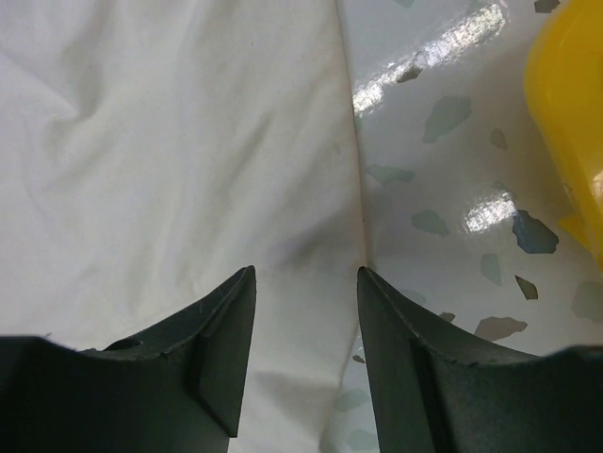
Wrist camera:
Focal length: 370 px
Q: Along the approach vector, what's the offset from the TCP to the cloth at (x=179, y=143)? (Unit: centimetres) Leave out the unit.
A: 5.8
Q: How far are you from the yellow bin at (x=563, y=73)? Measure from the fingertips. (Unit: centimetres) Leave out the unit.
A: 10.5
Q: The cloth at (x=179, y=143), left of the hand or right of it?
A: left
